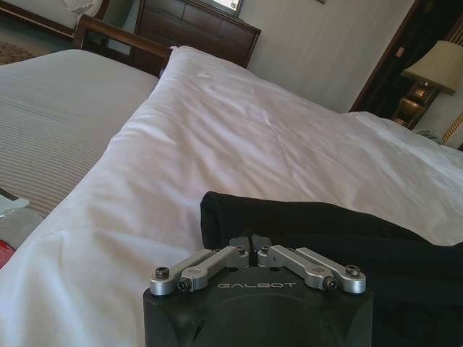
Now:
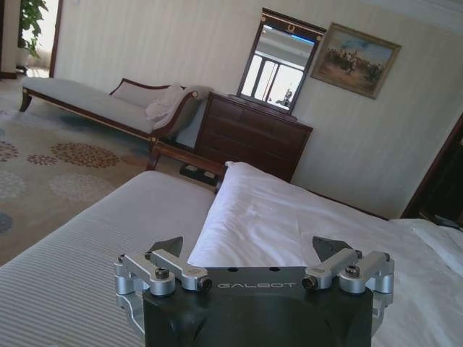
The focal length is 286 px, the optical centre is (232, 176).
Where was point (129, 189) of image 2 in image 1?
[51, 59]
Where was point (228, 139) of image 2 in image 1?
[169, 41]
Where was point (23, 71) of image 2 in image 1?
out of view
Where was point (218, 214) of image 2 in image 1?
[166, 76]
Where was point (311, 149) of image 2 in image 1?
[258, 57]
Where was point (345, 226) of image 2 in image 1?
[299, 101]
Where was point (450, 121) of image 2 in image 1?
[391, 30]
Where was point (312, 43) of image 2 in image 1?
out of view
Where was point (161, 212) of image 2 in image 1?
[97, 82]
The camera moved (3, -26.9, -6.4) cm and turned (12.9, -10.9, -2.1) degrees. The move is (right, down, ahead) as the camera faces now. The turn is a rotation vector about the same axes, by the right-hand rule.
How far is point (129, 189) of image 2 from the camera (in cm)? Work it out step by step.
Match in image 1: (51, 59)
Lens distortion: small
With the camera's turn undone = (51, 59) rotated by (-12.9, 10.9, 2.1) degrees = (131, 131)
Parallax in y = 131 - 189 = -58 px
Pixels from centre = 131 - 176 = -45 px
Depth = (focal length * move down - pixels from centre * move ahead) / parallax = (286 * (-26.9) - (-45) * (-6.4)) / (-58) = (-7693.4 - 288) / (-58) = -7981.4 / (-58) = 137.6 cm
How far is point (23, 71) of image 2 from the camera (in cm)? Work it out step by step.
Match in image 1: out of view, so can't triangulate
Depth by eye ~ 441.1 cm
